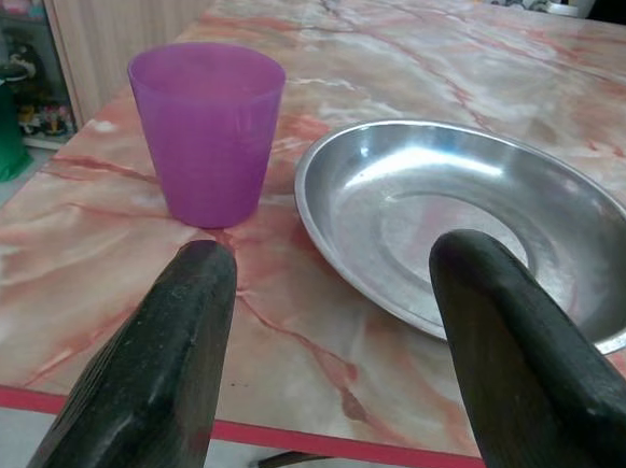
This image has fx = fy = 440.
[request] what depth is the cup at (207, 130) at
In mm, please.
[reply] 197 millimetres.
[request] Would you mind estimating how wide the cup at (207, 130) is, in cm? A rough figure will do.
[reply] 6 centimetres.
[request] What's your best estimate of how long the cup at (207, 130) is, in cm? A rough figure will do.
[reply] 10 centimetres.
